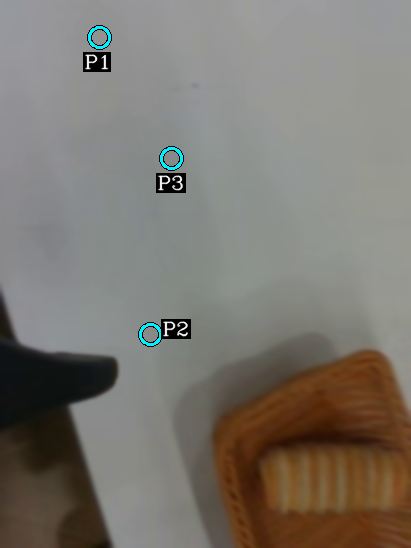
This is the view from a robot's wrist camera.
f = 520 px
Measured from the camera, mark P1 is 0.44 meters away.
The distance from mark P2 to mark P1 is 0.25 meters.
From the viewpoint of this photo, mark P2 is 0.46 meters away.
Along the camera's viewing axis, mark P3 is 0.47 meters out.
